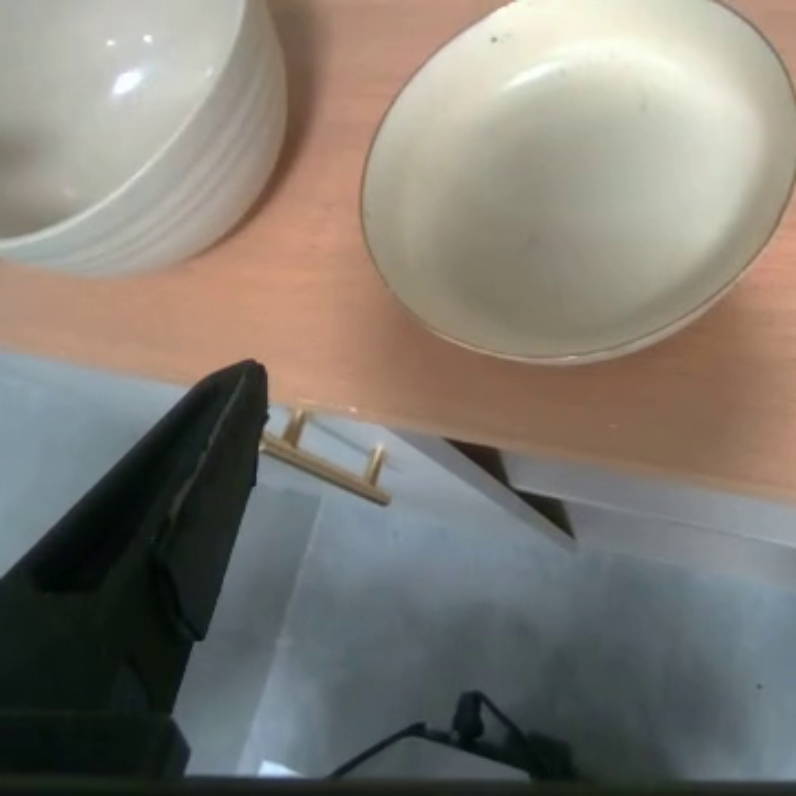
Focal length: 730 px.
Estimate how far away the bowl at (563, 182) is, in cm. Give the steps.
Physical size ≈ 14.7 cm
Edge pixels: (363, 182), (792, 182)
Size in the image = 792 − 363 = 429 px
Depth = focal length × physical size ÷ size in the image = 730 × 14.7 ÷ 429 = 25.0 cm
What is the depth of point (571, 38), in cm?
27.8
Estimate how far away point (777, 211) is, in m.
0.22
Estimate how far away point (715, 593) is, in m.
0.89
